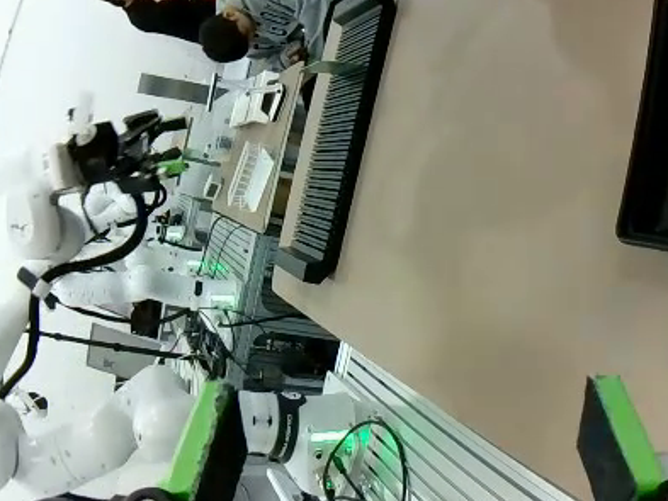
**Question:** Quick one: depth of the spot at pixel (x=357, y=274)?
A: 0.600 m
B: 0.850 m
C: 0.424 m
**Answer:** B

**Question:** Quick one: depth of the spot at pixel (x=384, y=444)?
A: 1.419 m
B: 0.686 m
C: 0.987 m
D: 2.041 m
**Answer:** C

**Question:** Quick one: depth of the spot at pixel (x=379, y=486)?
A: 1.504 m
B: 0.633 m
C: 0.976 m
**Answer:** C

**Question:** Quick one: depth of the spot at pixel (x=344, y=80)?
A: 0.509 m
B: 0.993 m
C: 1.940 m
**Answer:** B

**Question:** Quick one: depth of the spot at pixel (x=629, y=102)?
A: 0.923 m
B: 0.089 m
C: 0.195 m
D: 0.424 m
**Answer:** D

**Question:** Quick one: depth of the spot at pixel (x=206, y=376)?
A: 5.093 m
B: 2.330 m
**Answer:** B

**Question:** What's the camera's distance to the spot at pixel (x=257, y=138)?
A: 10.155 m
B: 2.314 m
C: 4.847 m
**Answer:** B

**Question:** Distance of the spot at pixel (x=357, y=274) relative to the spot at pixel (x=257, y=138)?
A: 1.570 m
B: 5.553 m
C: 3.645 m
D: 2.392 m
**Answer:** A

